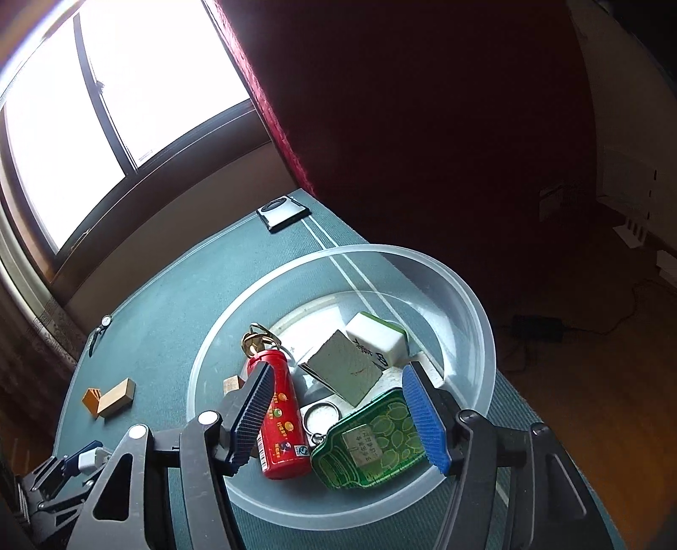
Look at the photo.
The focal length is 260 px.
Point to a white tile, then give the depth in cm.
column 375, row 341, 16.1 cm
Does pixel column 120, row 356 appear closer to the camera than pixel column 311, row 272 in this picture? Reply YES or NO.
NO
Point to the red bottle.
column 282, row 422
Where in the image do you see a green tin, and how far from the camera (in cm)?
column 372, row 439, 11.9 cm
